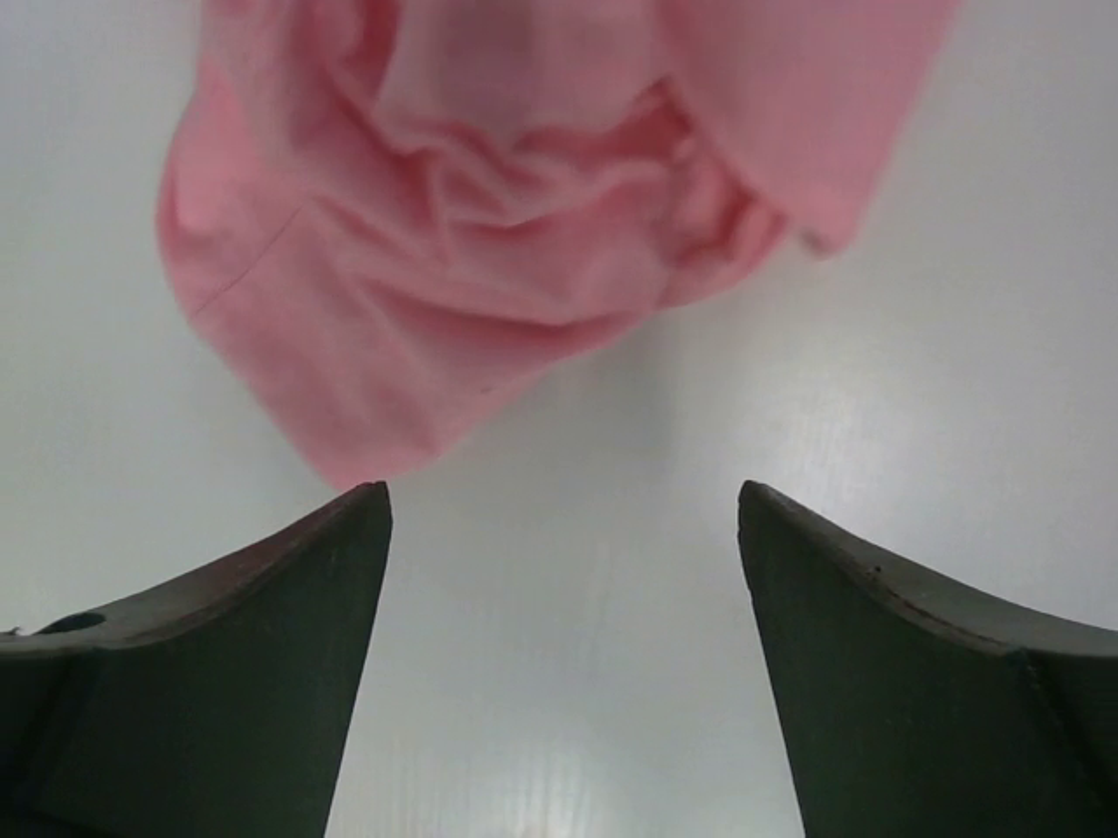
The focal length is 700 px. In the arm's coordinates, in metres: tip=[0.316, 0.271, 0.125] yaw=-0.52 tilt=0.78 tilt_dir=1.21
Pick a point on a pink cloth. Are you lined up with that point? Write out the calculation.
Pink cloth: at (509, 229)
Spot straight below the gripper: (603, 425)
Offset right in the image ≈ -0.026 m
Offset up in the image ≈ 0.066 m
Image right, in the arm's axes = (cos(yaw), sin(yaw)) = (cos(-0.52), sin(-0.52)) = (0.868, -0.497)
Image up, in the arm's axes = (-sin(yaw), cos(yaw)) = (0.497, 0.868)
Move = offset right × image right + offset up × image up = -0.026 × (0.868, -0.497) + 0.066 × (0.497, 0.868) = (0.010, 0.070) m
New position = tip + move = (0.316, 0.271) + (0.010, 0.070) = (0.326, 0.341) m
Length of the move = √(0.010² + 0.070²) = 0.071 m
Lined up (within 0.02 m)? 0.071 ≥ 0.02, so no
